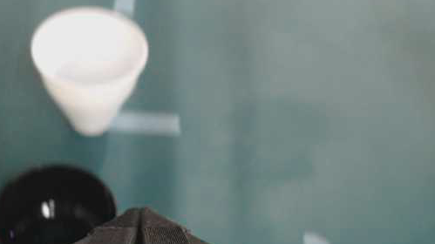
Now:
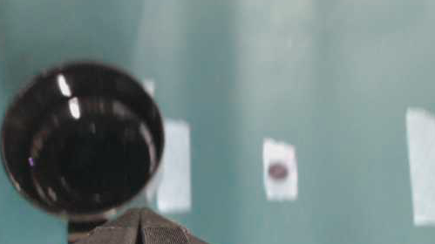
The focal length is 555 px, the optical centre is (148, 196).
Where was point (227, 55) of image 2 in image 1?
[169, 187]
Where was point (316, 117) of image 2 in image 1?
[236, 234]
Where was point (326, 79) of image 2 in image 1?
[243, 209]
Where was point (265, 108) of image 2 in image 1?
[197, 225]
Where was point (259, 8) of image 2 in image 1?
[193, 159]
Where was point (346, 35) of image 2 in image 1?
[257, 181]
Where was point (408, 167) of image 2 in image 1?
out of view
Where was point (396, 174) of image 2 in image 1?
out of view
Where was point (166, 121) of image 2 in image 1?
hidden
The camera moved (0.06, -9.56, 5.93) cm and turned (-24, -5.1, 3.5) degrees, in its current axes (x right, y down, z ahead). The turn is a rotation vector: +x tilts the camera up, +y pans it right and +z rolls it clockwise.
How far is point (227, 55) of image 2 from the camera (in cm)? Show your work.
In image 1: (169, 187)
Lens distortion: small
With the camera's turn undone = (169, 187) rotated by (24, 5.1, -3.5) degrees = (216, -66)
Parallax in y = -66 - 55 = -121 px
Pixels from centre = -66 - 196 = -262 px
Depth = (focal length · move down - pixels from centre · move ahead) / parallax = (555 · (-9.56) - (-262) · 5.93) / (-121) = (-5305.8 - (-1553.66)) / (-121) = -3752.14 / (-121) = 31.0 cm
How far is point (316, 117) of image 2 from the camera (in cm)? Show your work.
In image 1: (236, 234)
Lens distortion: small
With the camera's turn undone = (236, 234) rotated by (24, 5.1, -3.5) degrees = (290, -16)
Parallax in y = -16 - 117 = -133 px
Pixels from centre = -16 - 196 = -212 px
Depth = (focal length · move down - pixels from centre · move ahead) / parallax = (555 · (-9.56) - (-212) · 5.93) / (-133) = (-5305.8 - (-1257.16)) / (-133) = -4048.64 / (-133) = 30.4 cm
